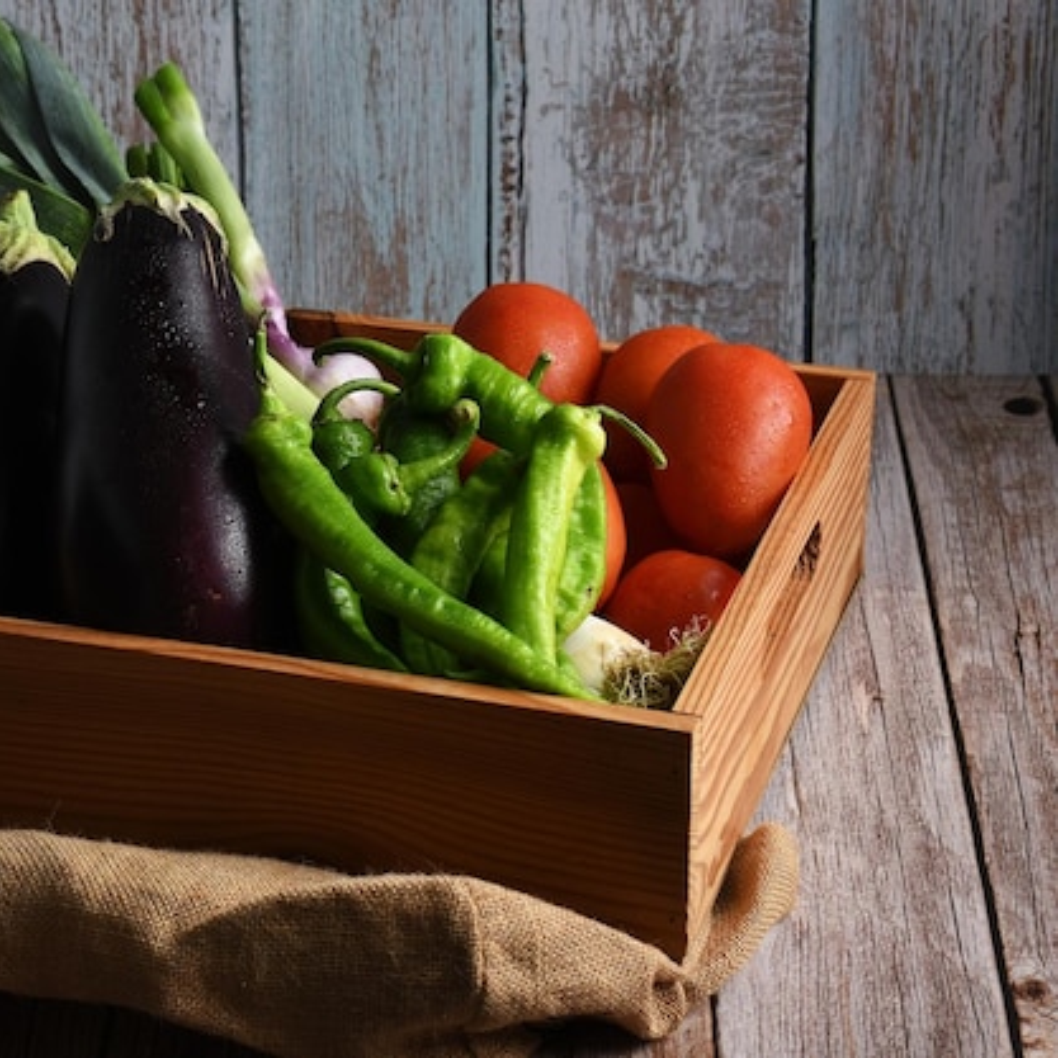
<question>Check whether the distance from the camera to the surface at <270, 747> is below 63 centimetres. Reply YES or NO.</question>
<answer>NO</answer>
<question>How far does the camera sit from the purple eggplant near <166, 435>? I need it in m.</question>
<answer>Roughly 1.32 metres from the viewpoint.</answer>
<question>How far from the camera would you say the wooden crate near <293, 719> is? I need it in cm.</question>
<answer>Roughly 129 centimetres.</answer>
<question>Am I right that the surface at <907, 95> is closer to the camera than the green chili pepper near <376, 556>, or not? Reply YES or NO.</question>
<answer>NO</answer>
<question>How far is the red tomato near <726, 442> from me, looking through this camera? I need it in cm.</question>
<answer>144 centimetres from the camera.</answer>
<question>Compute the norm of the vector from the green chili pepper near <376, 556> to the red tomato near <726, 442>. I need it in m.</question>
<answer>Best guess: 0.20 metres.</answer>
